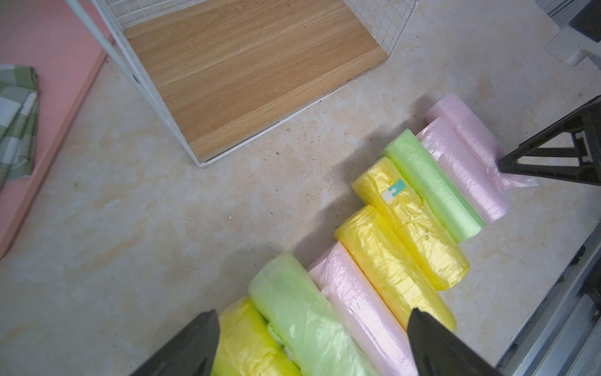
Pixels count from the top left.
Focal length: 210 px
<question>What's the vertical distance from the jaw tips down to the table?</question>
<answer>13 cm</answer>
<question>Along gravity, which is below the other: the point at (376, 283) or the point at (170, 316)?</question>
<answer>the point at (170, 316)</answer>
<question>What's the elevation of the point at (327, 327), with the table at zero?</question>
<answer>6 cm</answer>
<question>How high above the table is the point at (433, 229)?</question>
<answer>5 cm</answer>
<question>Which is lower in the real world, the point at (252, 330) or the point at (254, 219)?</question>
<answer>the point at (254, 219)</answer>
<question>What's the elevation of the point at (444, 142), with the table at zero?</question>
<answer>4 cm</answer>
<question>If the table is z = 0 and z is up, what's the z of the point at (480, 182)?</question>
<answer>4 cm</answer>
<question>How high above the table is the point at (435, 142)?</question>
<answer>4 cm</answer>
